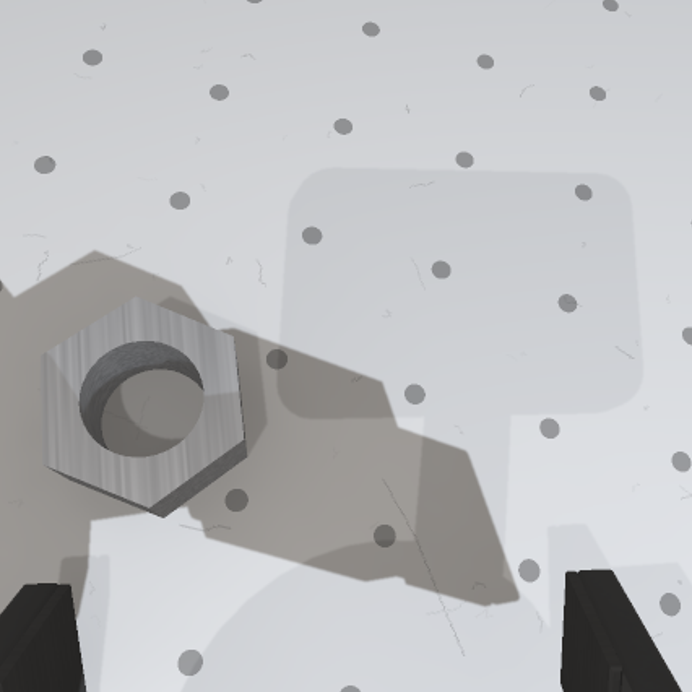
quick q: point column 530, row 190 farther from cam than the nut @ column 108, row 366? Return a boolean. true
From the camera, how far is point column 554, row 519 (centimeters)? 14.3cm from the camera.
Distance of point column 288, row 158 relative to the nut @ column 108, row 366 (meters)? Around 0.062m, point to point.
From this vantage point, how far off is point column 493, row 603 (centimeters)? 13.6cm, roughly.
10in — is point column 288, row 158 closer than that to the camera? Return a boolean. true
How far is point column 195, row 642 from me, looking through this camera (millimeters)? The camera is 130mm from point column 195, row 642.
